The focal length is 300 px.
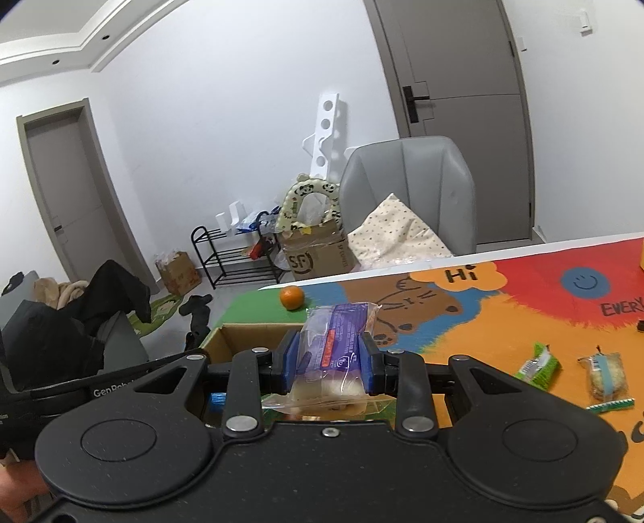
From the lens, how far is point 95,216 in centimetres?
204.8

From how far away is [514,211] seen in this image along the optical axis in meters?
1.763

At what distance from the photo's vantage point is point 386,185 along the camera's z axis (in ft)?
3.383

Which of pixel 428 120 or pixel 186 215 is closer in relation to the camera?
pixel 428 120

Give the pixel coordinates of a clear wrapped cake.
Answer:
(606, 376)

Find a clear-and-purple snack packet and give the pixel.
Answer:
(338, 350)

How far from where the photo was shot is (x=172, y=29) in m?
1.511

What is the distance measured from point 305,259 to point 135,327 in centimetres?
155.4

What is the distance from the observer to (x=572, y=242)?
452mm

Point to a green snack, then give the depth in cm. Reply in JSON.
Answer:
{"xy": [539, 364], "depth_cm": 24.4}

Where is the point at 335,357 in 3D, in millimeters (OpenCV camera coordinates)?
(2, 41, 130)

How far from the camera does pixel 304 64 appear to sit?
1582 mm

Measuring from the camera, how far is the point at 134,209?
2304 millimetres

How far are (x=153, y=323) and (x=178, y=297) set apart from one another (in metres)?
0.352

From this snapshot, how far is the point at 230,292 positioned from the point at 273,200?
0.783 meters

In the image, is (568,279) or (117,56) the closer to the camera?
(568,279)

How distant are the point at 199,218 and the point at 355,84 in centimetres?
156.0

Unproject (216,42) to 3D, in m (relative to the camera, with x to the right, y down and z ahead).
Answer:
(-0.792, -1.543, 1.554)

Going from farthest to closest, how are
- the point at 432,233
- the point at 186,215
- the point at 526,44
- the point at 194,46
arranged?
1. the point at 186,215
2. the point at 194,46
3. the point at 526,44
4. the point at 432,233

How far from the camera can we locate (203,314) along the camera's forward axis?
6.380ft
